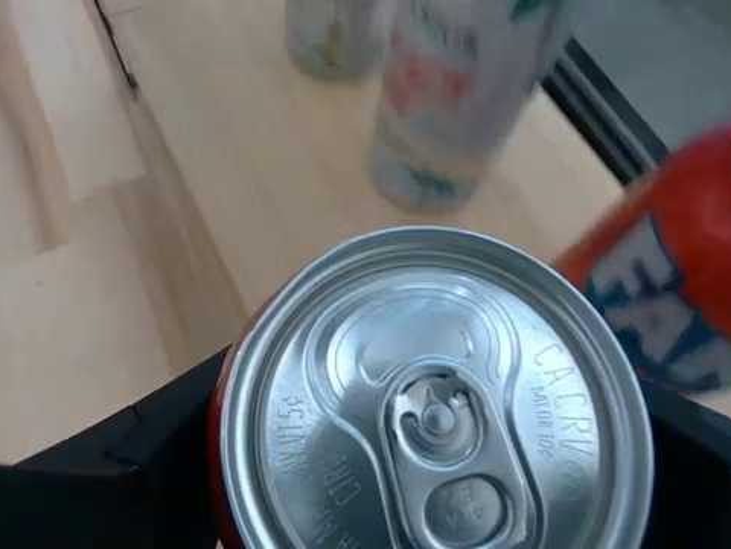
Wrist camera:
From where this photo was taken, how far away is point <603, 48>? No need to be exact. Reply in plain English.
Looking through the camera, point <603, 48> is about 1628 mm away.
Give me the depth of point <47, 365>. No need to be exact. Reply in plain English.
Measured from the camera, point <47, 365> is 235 mm away.
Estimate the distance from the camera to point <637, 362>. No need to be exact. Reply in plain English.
Seen from the camera, point <637, 362> lies at a depth of 143 mm.
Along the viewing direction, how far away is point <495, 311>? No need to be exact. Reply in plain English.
The camera is separated from point <495, 311> by 69 mm.
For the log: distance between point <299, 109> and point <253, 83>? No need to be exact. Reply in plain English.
distance from point <299, 109> to point <253, 83> is roughly 29 mm
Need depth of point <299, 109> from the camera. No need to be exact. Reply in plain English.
In camera coordinates, point <299, 109> has a depth of 256 mm.
